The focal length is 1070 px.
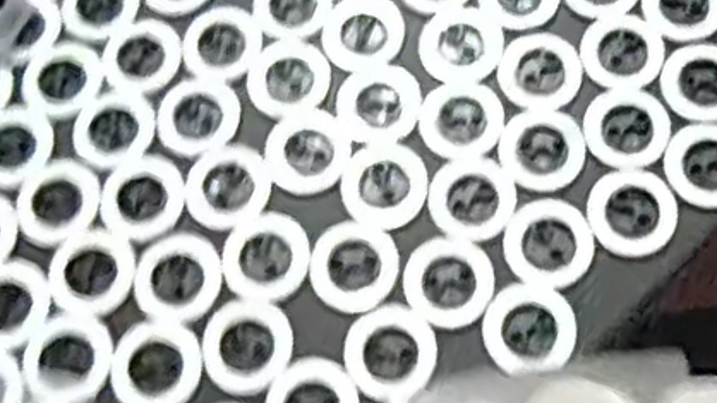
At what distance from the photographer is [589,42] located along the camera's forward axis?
1.194ft

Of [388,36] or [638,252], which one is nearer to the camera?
[638,252]

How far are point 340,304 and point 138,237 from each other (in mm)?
71

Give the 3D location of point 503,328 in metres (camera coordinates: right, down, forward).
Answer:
(0.045, 0.039, 0.330)

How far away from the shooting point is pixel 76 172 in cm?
36.7

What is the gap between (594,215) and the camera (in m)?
0.341

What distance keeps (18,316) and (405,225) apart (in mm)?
127

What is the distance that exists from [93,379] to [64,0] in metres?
0.141

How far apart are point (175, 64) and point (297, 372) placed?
0.392 feet

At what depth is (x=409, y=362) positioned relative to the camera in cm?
32.9

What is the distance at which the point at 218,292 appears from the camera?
1.132 ft

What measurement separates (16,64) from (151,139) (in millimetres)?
61

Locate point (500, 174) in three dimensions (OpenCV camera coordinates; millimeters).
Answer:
(47, -9, 349)

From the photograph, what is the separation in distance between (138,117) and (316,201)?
0.231 ft

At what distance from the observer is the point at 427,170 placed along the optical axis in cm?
35.3

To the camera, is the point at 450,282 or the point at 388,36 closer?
the point at 450,282

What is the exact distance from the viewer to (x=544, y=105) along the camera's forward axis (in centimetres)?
35.6

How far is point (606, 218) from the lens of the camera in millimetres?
340

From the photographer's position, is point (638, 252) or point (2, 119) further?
point (2, 119)

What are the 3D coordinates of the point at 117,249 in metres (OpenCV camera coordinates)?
(-0.078, 0.015, 0.355)

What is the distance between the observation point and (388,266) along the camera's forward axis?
0.342 m
